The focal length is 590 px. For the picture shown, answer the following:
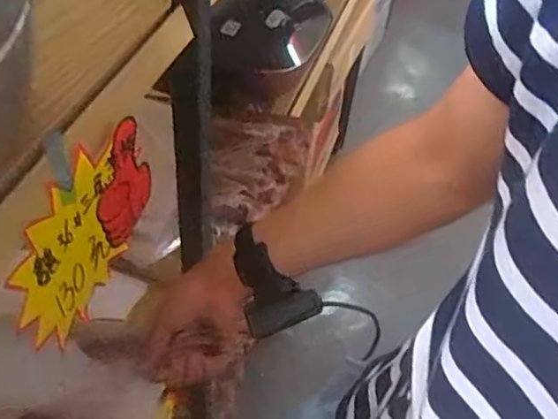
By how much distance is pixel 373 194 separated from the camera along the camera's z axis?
1.526ft

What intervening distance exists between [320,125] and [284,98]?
43.1 cm

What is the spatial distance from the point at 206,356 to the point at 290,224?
0.18 meters

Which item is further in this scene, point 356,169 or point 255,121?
point 255,121

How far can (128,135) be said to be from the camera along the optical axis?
0.42 m

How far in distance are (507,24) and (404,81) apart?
2638 mm

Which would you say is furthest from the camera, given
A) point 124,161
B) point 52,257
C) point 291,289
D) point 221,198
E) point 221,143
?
point 221,143

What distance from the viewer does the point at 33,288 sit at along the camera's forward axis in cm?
36.7

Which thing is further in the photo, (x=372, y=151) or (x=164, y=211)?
(x=164, y=211)

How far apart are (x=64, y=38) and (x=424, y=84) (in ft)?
8.41

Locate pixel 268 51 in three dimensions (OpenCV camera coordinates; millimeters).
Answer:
(-19, -296, 1111)

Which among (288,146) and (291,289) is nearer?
(291,289)

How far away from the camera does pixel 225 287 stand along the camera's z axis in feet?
1.92

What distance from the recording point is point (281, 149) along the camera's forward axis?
3.095ft

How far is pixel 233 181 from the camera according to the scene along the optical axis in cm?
85.6

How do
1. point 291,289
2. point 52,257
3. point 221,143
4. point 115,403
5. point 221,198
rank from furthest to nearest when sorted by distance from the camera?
1. point 221,143
2. point 221,198
3. point 115,403
4. point 291,289
5. point 52,257

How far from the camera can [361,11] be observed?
5.321 feet

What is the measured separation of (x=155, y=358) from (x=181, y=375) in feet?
0.11

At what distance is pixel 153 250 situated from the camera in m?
0.85

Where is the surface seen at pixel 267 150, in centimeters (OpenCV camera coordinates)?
(-1.7, -9.1, 91.3)

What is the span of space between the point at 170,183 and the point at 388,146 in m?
0.44

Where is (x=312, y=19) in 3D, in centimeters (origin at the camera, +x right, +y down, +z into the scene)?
(7.4, -41.4, 128.6)

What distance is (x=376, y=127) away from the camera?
290.5 cm
